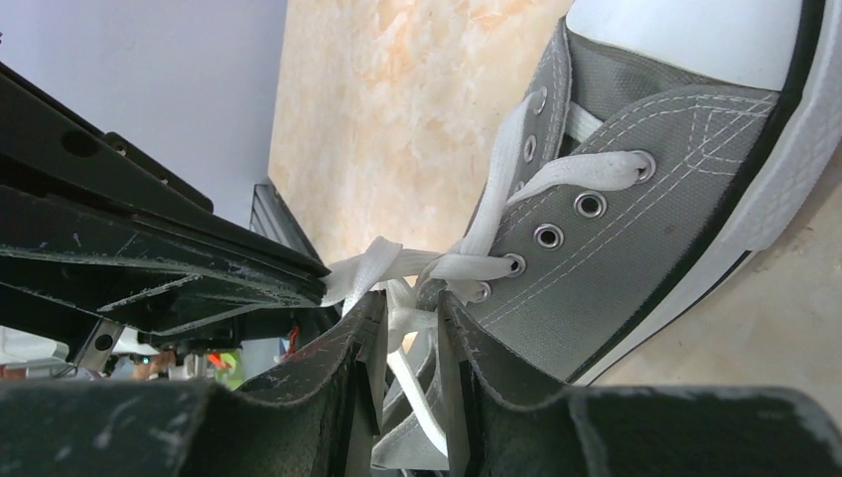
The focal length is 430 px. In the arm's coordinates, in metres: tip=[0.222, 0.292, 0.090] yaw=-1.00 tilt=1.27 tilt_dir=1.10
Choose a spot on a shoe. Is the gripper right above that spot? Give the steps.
Shoe: pixel (670, 133)
Spot straight below the gripper: (409, 300)
Error right in the picture ≈ 0.074 m
Error up in the picture ≈ 0.044 m
Picture right, in the arm's axes = (cos(yaw), sin(yaw)) = (cos(-1.00), sin(-1.00)) = (0.540, -0.841)
Picture up, in the arm's axes = (-sin(yaw), cos(yaw)) = (0.841, 0.540)
Move = error right · picture right + error up · picture up = 0.074 · (0.540, -0.841) + 0.044 · (0.841, 0.540) = (0.077, -0.038) m
Goal = tip + move = (0.222, 0.292) + (0.077, -0.038) = (0.299, 0.254) m
Length of the move = √(0.077² + (-0.038)²) = 0.086 m
Lined up (within 0.02 m)? 0.086 ≥ 0.02, so no
